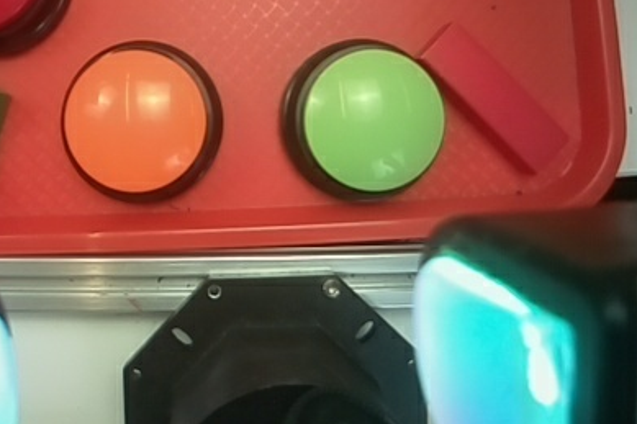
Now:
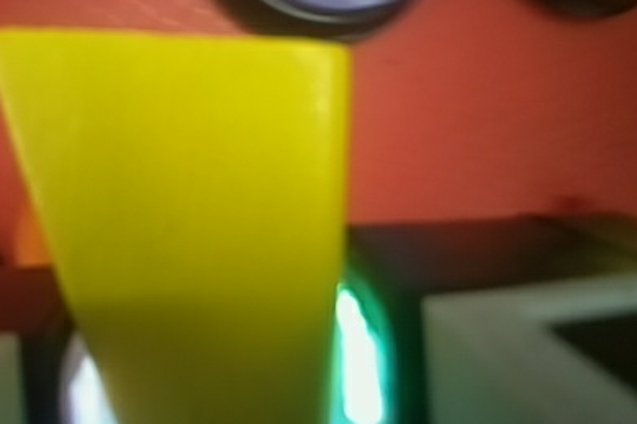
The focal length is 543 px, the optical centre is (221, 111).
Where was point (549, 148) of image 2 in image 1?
[437, 3]
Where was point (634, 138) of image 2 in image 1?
[508, 17]
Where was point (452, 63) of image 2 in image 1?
out of view
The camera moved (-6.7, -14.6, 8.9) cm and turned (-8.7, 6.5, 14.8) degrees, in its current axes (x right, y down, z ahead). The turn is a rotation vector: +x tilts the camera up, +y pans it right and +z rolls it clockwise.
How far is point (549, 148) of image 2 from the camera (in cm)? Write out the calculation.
Match in image 1: (437, 3)
Lens distortion: too large to triangulate
Depth by eye ~ 20.9 cm
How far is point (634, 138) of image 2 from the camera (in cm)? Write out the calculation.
Match in image 1: (508, 17)
Lens distortion: too large to triangulate
Depth by eye ~ 21.4 cm
